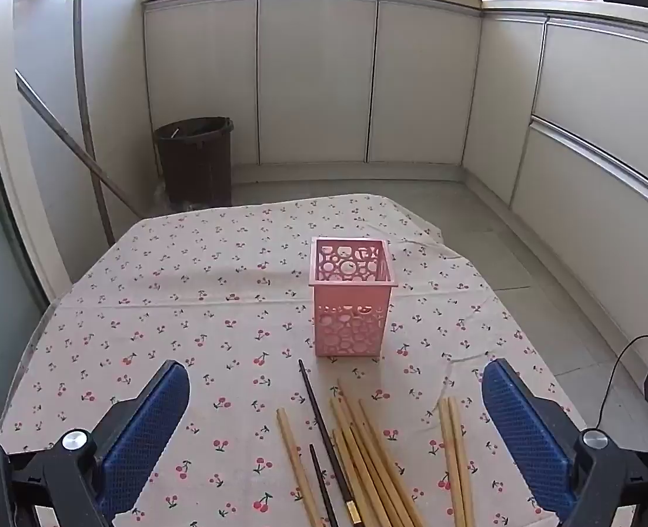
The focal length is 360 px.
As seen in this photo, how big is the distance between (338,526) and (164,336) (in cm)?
27.7

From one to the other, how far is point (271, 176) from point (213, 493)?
1212mm

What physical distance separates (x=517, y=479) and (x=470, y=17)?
138.0cm

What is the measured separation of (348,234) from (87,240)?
0.634 metres

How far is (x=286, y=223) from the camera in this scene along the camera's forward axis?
0.582 m

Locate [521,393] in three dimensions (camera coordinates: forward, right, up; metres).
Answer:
(0.084, 0.054, -0.035)

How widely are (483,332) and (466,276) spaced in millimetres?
112

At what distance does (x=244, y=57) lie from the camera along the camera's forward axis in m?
1.057

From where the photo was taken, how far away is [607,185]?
2.095 ft

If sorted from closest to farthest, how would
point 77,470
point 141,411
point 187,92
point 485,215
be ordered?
1. point 77,470
2. point 141,411
3. point 187,92
4. point 485,215

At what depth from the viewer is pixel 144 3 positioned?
878 millimetres

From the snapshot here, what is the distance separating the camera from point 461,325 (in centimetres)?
40.9

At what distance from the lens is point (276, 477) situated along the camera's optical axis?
260 mm

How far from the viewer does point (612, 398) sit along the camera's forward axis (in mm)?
562

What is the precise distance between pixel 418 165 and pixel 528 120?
1.727ft

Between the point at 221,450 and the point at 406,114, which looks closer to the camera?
the point at 221,450

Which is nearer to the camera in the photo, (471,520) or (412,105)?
(471,520)

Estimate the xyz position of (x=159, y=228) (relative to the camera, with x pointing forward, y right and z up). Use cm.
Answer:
(58.1, -28.4, 6.1)

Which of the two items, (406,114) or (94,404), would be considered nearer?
(94,404)

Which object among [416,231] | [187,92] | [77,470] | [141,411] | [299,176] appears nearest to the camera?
[77,470]

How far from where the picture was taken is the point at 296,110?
3.919ft

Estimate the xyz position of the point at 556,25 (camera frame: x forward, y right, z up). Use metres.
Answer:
(0.676, 0.626, 0.651)

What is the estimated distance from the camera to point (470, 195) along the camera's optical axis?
133.2cm
